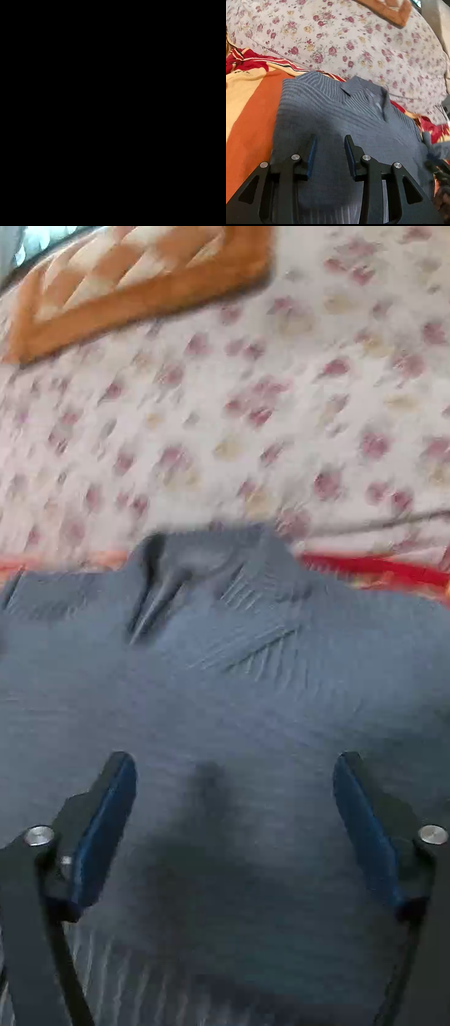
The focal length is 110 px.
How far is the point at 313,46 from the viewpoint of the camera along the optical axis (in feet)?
0.842

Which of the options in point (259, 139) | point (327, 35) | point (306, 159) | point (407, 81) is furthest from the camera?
point (407, 81)

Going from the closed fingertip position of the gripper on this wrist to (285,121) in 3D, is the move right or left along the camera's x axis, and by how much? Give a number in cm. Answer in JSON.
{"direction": "left", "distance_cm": 5.2}

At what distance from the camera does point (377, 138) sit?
18.4 centimetres

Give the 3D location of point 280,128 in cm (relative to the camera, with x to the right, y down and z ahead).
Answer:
(-6.4, 1.9, 10.6)

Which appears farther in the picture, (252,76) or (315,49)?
(315,49)

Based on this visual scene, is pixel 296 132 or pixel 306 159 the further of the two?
pixel 296 132

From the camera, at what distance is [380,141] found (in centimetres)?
18.2

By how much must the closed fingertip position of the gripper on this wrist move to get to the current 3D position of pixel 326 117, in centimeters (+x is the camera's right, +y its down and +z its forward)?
(-0.6, -2.8, 2.1)

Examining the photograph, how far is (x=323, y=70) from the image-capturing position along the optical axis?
0.294m

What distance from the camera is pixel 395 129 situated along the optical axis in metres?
0.236

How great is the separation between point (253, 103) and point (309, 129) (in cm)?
10.8

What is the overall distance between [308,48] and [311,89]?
17.8 cm

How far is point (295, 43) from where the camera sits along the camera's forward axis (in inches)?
9.55

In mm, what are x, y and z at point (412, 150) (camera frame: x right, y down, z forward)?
(204, 101, 221)

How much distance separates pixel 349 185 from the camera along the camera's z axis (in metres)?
0.102

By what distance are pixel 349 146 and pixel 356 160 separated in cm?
2.2

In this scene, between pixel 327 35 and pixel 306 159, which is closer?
pixel 306 159

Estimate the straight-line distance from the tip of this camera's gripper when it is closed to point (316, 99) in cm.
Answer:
6.7

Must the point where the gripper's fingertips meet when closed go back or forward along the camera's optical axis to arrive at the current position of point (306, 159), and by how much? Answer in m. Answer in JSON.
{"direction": "back", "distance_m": 0.055}

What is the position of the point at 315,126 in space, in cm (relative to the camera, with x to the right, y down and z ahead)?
(-2.8, 1.8, 13.0)

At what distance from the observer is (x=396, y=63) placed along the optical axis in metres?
0.342

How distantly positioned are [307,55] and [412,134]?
406 millimetres

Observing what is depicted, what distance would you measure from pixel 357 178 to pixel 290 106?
115mm

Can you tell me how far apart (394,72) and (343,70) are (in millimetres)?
206

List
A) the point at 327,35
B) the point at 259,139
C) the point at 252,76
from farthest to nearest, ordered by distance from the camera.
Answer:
the point at 327,35 → the point at 252,76 → the point at 259,139

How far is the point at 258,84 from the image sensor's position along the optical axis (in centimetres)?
16.2
